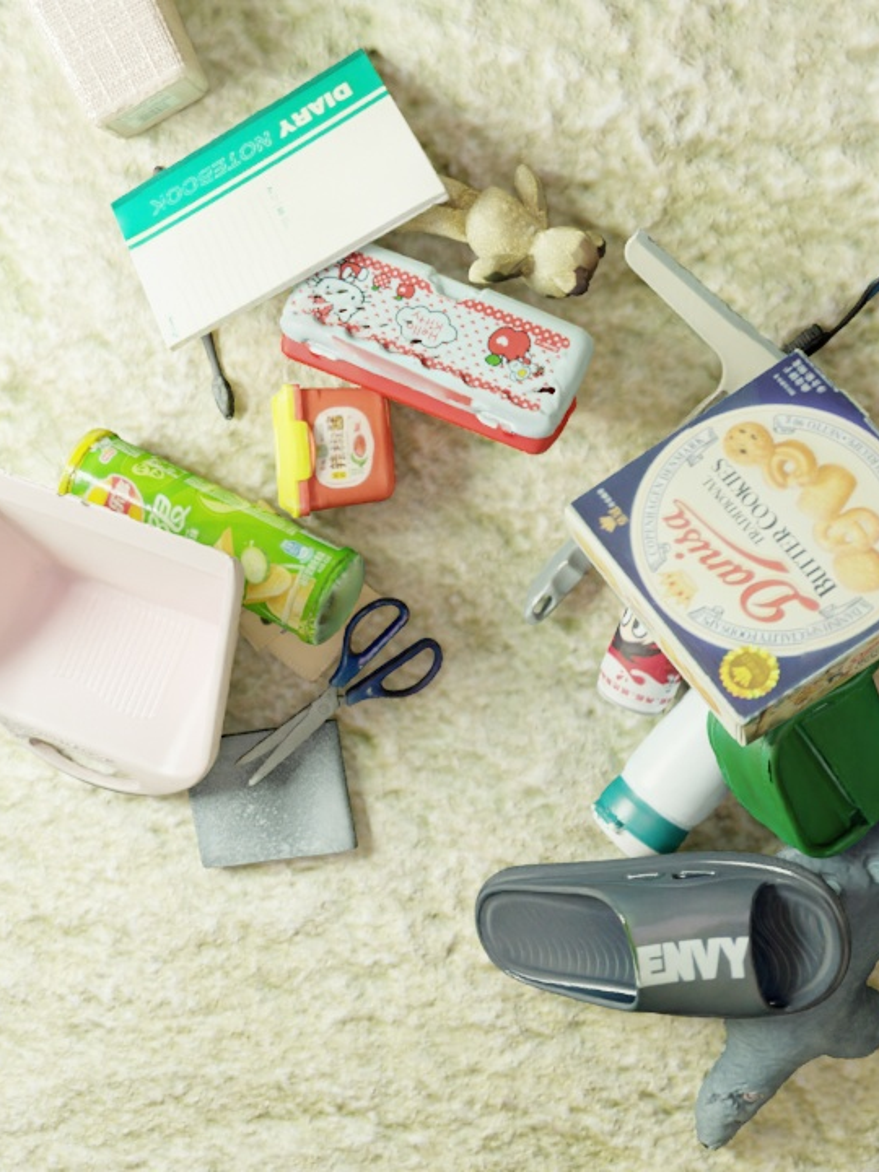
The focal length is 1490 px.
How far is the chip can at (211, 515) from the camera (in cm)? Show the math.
Edges: (66, 465), (354, 610)
True size across the view ~ 22.3 cm
Size in pixels = sqrt((354 - 66)**2 + (610 - 465)**2) = 322 px
Distance from the camera = focal length * true size / size in pixels = 1490 * 22.3 / 322 = 103.2 cm
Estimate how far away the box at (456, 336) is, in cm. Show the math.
Edges: (291, 291), (574, 403)
True size across the view ~ 20.0 cm
Size in pixels = sqrt((574 - 291)**2 + (403 - 291)**2) = 304 px
Distance from the camera = focal length * true size / size in pixels = 1490 * 20.0 / 304 = 98.0 cm
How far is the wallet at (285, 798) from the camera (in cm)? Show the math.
Edges: (190, 806), (347, 785)
True size across the view ~ 11.6 cm
Size in pixels = sqrt((347 - 190)**2 + (806 - 785)**2) = 158 px
Distance from the camera = focal length * true size / size in pixels = 1490 * 11.6 / 158 = 109.4 cm
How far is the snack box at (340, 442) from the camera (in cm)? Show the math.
Edges: (295, 383), (295, 517)
True size across the view ~ 9.2 cm
Size in pixels = 517 - 383 = 134 px
Distance from the camera = focal length * true size / size in pixels = 1490 * 9.2 / 134 = 102.3 cm
